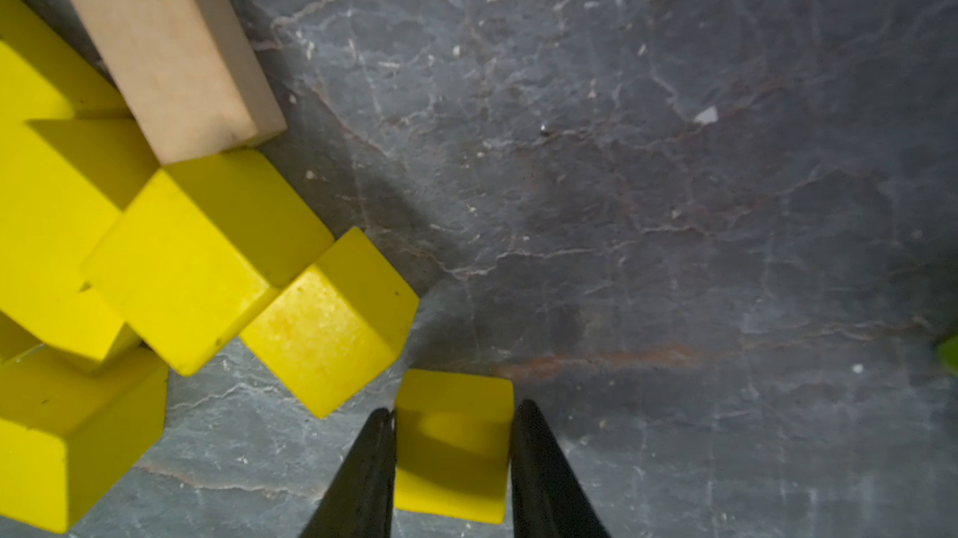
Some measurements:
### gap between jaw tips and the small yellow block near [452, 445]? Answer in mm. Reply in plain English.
3 millimetres away.

